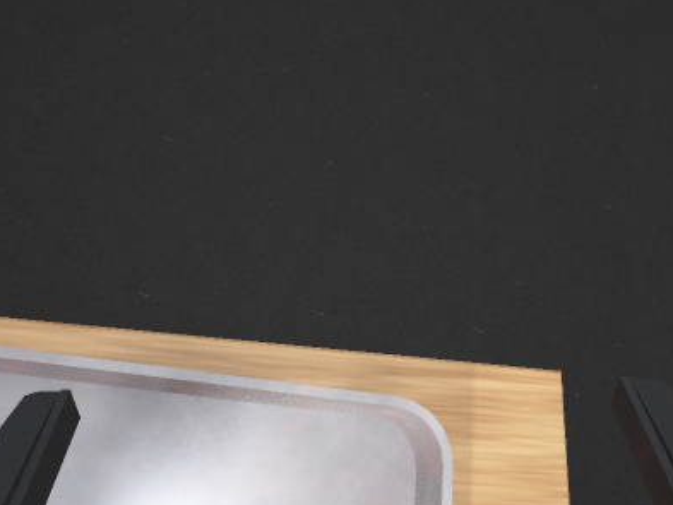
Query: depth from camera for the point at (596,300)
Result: approx. 1.20 meters
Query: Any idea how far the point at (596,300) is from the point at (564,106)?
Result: approx. 0.41 meters
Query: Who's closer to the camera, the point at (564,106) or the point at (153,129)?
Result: the point at (153,129)
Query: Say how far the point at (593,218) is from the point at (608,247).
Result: approx. 0.06 meters
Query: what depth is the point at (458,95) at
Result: approx. 1.29 meters
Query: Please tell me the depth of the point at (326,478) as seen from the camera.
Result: approx. 0.37 meters
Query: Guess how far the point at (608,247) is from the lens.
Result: approx. 1.24 meters
